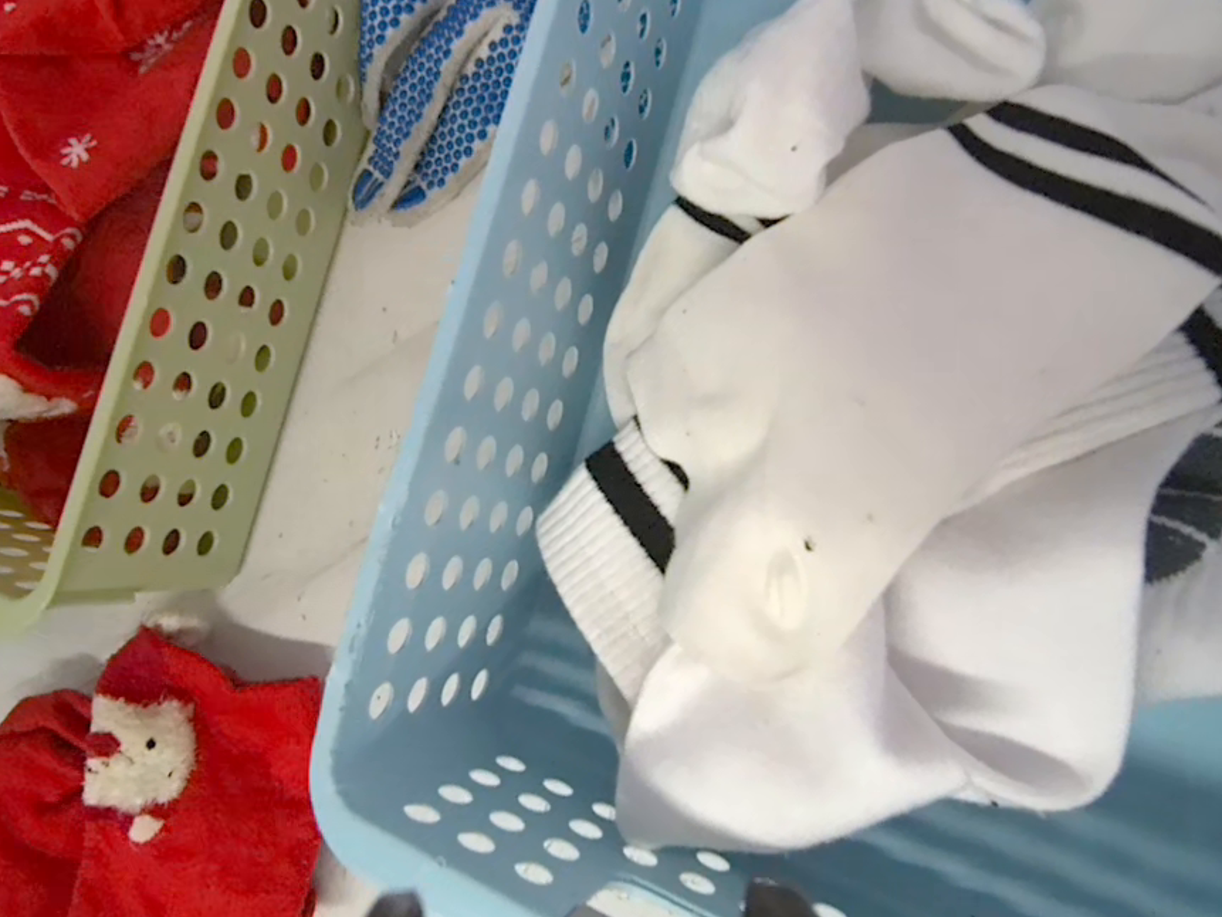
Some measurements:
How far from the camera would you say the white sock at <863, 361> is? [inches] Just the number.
7.8

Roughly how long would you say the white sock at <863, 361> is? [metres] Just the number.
0.154

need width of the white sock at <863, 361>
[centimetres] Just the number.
6.9

